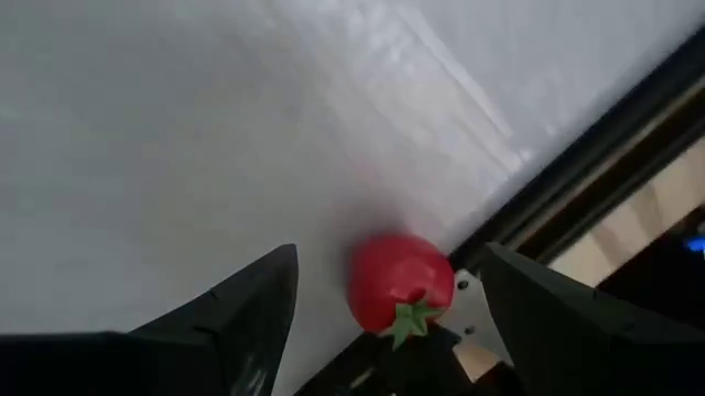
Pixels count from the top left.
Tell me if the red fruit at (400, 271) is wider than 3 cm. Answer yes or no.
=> yes
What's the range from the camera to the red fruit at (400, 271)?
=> 20.5 cm
